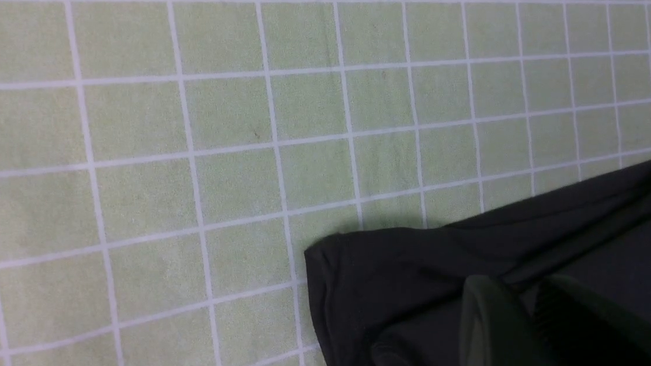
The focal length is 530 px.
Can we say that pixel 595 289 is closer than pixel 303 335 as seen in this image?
No

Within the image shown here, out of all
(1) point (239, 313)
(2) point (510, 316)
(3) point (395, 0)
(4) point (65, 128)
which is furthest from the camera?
(3) point (395, 0)

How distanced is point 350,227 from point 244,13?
0.138 m

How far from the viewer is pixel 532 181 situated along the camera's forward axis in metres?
0.384

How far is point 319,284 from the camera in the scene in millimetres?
298

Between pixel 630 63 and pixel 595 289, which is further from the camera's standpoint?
pixel 630 63

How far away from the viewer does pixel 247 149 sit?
0.290m

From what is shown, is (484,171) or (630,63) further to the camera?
(630,63)

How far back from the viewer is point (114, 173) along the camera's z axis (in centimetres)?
26.0

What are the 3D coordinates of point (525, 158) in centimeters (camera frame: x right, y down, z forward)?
(14.3, -1.8, 38.1)

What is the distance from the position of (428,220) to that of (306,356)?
4.56 inches

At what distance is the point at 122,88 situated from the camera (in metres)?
0.261

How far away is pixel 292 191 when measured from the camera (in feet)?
0.991

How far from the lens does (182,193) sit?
275mm

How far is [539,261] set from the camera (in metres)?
0.360

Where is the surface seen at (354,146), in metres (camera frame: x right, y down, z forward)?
(0.017, -0.022, 0.319)

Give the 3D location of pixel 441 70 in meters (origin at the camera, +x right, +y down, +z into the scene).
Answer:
(0.076, -0.074, 0.347)

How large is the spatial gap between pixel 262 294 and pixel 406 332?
89 millimetres

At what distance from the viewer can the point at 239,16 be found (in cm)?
28.7

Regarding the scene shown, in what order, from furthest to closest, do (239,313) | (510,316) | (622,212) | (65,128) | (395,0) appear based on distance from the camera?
1. (622,212)
2. (395,0)
3. (239,313)
4. (65,128)
5. (510,316)

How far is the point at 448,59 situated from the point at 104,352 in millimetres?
267

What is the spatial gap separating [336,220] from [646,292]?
23.4 centimetres

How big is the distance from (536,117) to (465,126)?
0.067 meters
